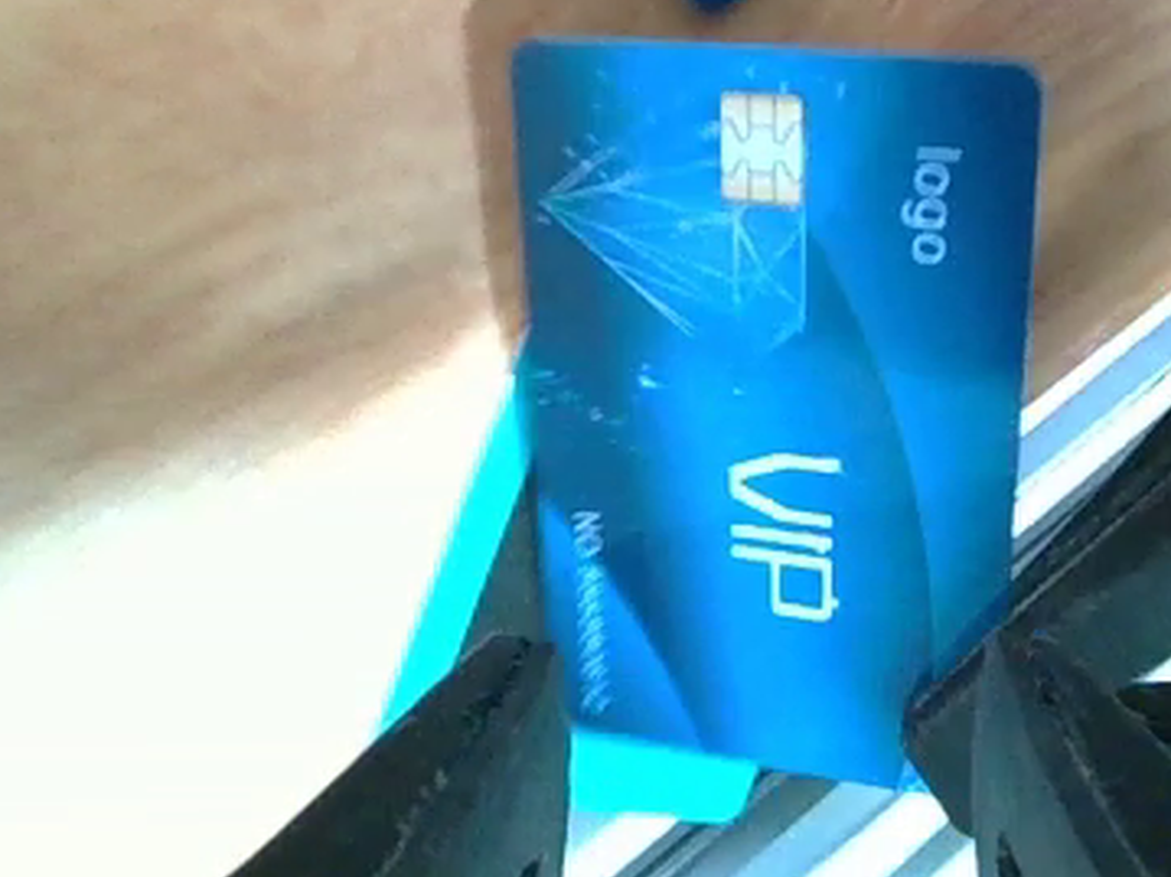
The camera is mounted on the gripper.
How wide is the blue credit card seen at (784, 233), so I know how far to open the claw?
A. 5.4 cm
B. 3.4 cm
A.

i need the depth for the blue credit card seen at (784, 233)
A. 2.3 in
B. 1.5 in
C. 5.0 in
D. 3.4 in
C.

